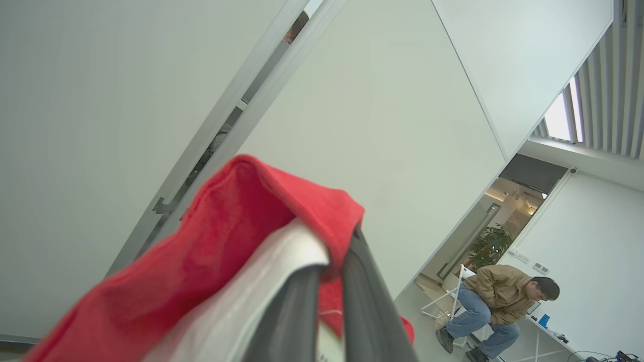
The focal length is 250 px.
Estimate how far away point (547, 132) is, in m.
2.833
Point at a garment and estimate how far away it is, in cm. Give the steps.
Location: (499, 280)
Edge pixels: (486, 303), (526, 274)
Apparent size = √((526 − 486)² + (303 − 274)²) = 49 px
Physical size ≈ 45.2 cm
Depth = focal length × physical size / apparent size = 250 × 45.2 / 49 = 230.6 cm
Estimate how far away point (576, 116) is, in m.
2.199
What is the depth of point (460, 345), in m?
2.493
